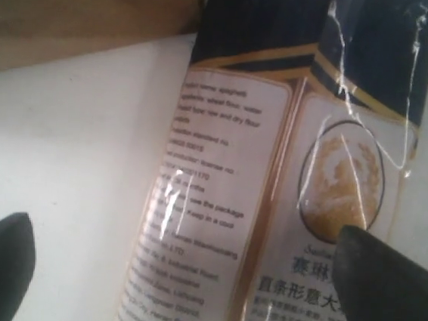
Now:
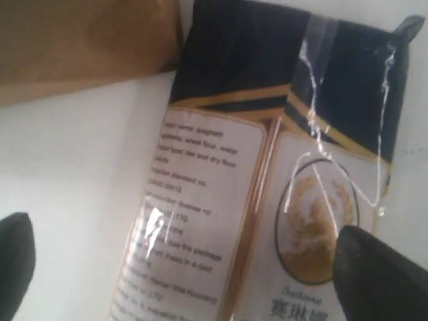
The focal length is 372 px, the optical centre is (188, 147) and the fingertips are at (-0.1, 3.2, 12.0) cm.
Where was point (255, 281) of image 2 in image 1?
[277, 239]
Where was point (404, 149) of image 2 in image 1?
out of view
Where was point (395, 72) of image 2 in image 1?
[426, 33]
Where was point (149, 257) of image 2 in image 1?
[170, 213]
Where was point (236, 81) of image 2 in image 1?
[261, 40]
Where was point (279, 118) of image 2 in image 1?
[305, 78]
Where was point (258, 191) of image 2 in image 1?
[282, 151]
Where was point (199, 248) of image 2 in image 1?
[220, 205]
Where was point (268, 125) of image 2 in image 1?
[293, 85]
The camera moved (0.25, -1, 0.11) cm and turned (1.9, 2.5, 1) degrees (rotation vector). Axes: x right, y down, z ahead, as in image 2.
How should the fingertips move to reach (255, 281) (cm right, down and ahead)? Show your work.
Match in image 1: (277, 239)
Lens distortion: small
Without the rotation = (277, 239) rotated by (-1.9, -2.5, -1) degrees = (262, 250)
Disparity in y = 250 - 281 = -31 px
Pixels from centre = 250 - 147 = 103 px
Depth = (focal length * move down - pixels from centre * move ahead) / disparity = (372 * (-1) - 103 * 0.11) / (-31) = (-372 - 11.33) / (-31) = -383.33 / (-31) = 12.4 cm
Right of the camera = (x - centre x) * depth / focal length = (255 - 188) * 12.4 / 372 = 2.2 cm
Down from the camera = (y - centre y) * depth / focal length = (281 - 147) * 12.4 / 372 = 4.5 cm
From the fingertips = (right, down, depth) - fingertips = (2.2, 4.5, 12.4) - (-0.1, 3.2, 12.0) = (2.3, 1.3, 0.4) cm
If I closed now, would that point be between the fingertips? maybe
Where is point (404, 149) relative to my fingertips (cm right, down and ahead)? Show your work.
Match in image 1: out of view, so can't triangulate
Depth by eye: about 15.0 cm
Right of the camera = (x - centre x) * depth / focal length = (404 - 188) * 15.0 / 372 = 8.7 cm
Down from the camera = (y - centre y) * depth / focal length = (149 - 147) * 15.0 / 372 = 0.1 cm
From the fingertips = (right, down, depth) - fingertips = (8.7, 0.1, 15.0) - (-0.1, 3.2, 12.0) = (8.8, -3.1, 3.0) cm
If I closed now, would that point be between the fingertips? no
